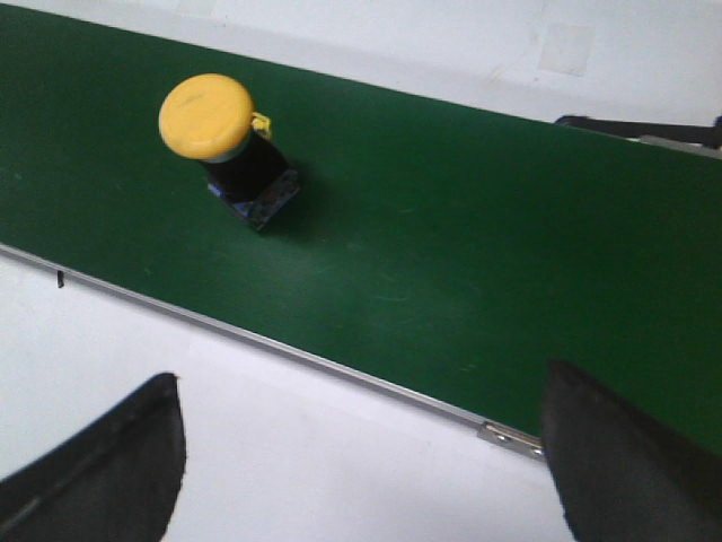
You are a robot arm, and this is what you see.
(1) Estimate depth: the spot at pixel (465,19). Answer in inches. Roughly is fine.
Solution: I'd estimate 16 in.
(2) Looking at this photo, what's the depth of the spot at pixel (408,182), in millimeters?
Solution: About 276 mm from the camera.
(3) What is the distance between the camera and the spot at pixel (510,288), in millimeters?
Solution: I'd estimate 251 mm.
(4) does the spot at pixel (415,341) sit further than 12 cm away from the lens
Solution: Yes.
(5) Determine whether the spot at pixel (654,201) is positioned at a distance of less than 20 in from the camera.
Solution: Yes.
